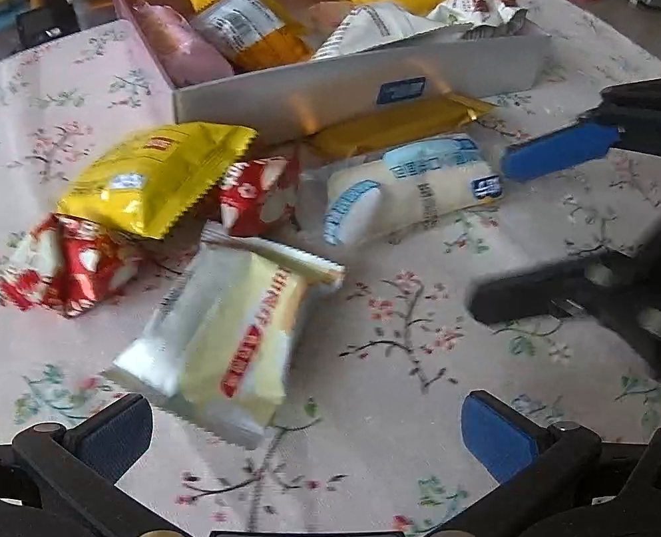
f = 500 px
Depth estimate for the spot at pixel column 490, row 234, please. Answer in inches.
about 9.0 in

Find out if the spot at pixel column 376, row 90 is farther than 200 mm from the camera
yep

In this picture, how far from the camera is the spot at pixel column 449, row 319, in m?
about 0.202 m

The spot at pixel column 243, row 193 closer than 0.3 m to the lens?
yep

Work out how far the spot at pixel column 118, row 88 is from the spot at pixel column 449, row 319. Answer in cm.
about 24.7 cm

